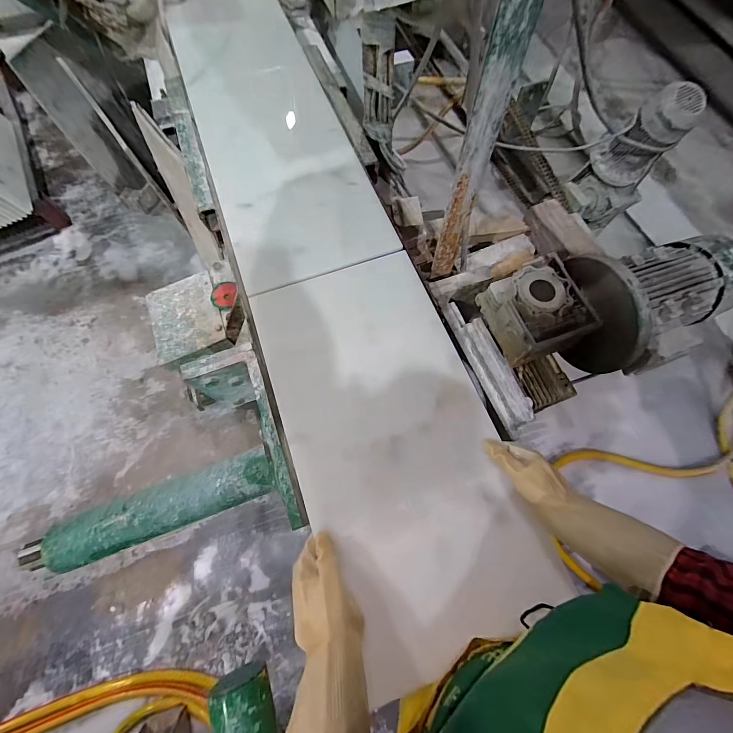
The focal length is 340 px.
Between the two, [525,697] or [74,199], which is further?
[74,199]

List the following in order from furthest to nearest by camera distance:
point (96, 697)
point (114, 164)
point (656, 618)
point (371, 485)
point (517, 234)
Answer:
point (114, 164) > point (96, 697) > point (517, 234) > point (371, 485) > point (656, 618)

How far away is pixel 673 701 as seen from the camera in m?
0.18

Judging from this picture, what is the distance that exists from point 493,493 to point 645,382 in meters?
1.20

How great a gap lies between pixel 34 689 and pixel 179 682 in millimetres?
415

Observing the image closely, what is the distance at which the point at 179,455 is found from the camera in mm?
1246

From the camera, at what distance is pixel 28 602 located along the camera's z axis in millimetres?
1071

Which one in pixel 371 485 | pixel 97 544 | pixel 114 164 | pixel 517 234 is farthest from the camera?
pixel 114 164

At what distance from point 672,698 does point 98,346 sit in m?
1.79

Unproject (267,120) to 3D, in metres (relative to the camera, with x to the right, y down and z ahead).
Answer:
(-0.221, -0.550, 0.753)

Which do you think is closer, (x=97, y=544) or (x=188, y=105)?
(x=97, y=544)

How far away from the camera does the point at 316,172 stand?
2.293 ft

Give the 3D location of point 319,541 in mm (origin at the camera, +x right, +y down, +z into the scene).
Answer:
(-64, 235, 451)

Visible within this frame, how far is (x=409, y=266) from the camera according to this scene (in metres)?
0.61

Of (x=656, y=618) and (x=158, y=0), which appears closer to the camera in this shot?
(x=656, y=618)

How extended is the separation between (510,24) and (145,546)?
4.972 feet

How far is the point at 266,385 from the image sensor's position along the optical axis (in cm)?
59.3

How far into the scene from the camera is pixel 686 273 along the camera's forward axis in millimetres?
506

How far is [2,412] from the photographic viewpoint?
127.3 cm

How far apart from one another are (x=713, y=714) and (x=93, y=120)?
2079 mm

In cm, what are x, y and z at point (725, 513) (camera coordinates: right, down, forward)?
(122.4, 50.0, 114.8)

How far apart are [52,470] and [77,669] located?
2.072 ft

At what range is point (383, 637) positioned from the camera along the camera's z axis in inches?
16.76
